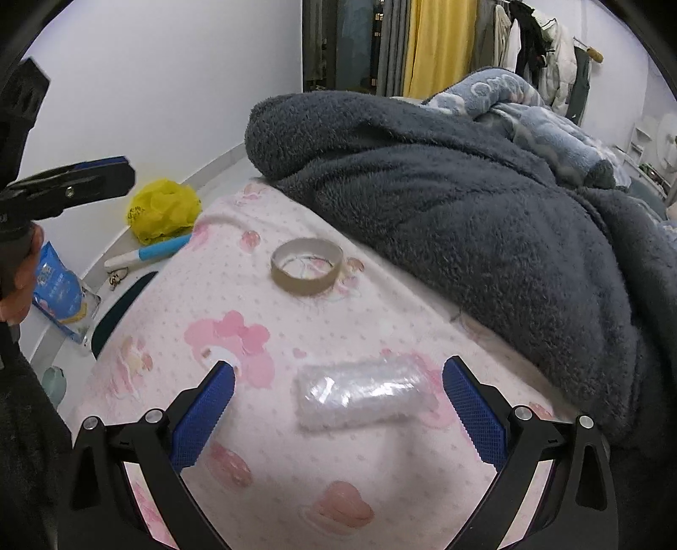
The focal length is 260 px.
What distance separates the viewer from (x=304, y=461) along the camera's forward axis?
113 mm

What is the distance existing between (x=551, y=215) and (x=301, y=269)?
21.9 centimetres

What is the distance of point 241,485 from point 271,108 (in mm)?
343

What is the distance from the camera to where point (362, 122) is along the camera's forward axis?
0.696 feet

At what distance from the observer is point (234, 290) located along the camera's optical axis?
0.611ft

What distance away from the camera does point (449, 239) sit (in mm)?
171

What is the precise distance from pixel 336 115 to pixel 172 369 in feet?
0.839

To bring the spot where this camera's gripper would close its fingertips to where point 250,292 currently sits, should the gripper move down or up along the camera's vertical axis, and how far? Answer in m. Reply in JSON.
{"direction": "up", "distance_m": 0.031}

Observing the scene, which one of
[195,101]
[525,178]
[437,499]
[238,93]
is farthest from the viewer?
[238,93]

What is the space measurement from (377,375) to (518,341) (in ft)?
0.360

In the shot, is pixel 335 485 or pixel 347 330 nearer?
pixel 335 485

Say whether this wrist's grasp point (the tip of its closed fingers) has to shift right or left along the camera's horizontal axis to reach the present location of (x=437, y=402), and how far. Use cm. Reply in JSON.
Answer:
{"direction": "right", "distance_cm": 6.0}

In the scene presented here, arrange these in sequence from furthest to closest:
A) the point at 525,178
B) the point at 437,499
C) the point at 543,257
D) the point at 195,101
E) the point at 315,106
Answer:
the point at 195,101
the point at 315,106
the point at 525,178
the point at 543,257
the point at 437,499

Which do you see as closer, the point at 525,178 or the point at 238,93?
the point at 525,178

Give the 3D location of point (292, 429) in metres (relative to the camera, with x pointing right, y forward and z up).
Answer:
(-0.025, 0.124, -0.078)

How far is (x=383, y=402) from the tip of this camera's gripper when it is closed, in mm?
42

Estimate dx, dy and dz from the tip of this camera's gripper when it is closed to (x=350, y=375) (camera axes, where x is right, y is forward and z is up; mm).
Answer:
(6, 18, -17)

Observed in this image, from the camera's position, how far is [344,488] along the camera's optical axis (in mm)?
105

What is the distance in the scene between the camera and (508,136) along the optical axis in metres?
0.363

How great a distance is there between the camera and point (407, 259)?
0.196 metres

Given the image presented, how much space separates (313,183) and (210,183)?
1313 millimetres

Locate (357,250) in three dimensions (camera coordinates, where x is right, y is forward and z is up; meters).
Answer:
(0.016, 0.211, 0.029)

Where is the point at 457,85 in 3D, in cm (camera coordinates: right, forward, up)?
(23.6, 35.9, 39.6)

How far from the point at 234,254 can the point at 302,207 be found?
0.272 feet

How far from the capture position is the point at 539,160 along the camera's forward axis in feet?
0.854

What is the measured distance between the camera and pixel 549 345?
0.423 ft

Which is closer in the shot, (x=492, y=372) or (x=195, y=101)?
(x=492, y=372)
